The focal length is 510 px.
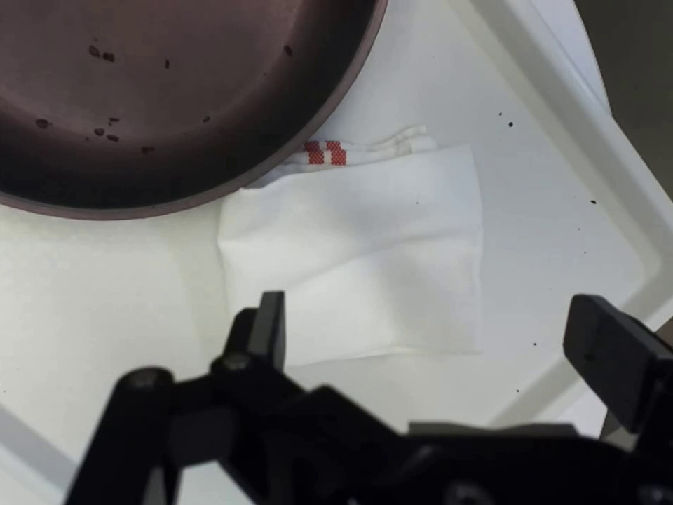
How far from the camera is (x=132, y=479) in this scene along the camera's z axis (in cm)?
8.0

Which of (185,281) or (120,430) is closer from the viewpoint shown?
(120,430)

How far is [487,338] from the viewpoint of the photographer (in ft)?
1.29

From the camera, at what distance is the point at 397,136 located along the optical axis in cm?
35.1

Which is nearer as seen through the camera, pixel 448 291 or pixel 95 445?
pixel 95 445

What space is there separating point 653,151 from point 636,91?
0.533ft

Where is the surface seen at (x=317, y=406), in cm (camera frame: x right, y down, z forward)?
(-0.3, 2.8, 9.3)

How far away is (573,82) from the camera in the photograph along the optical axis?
0.34m

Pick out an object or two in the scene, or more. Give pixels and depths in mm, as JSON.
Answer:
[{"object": "pan", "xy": [158, 91], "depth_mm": 322}, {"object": "white towel", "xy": [362, 259], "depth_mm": 354}]

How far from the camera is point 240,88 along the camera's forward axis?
0.33 metres

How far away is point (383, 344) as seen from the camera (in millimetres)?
379

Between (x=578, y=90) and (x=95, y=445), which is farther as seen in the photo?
(x=578, y=90)

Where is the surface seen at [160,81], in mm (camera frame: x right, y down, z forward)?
(-111, -107, 321)

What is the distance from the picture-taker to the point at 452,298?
1.224ft

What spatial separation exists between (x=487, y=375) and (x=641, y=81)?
1.21 metres

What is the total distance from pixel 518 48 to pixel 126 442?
1.132 feet

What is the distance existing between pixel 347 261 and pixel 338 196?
0.05 m

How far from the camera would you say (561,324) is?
15.73 inches
